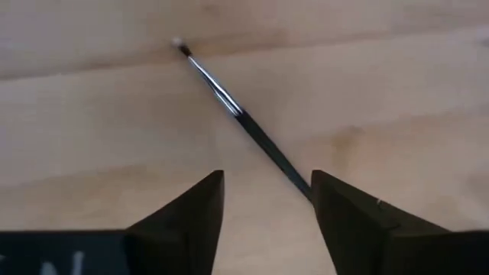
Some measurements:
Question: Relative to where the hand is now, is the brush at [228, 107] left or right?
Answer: left

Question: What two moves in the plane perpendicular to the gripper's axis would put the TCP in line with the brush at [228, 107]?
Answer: left: 19 mm, then up: 28 mm

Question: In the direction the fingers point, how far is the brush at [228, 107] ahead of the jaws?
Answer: 24 mm

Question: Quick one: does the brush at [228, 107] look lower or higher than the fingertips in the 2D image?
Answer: higher

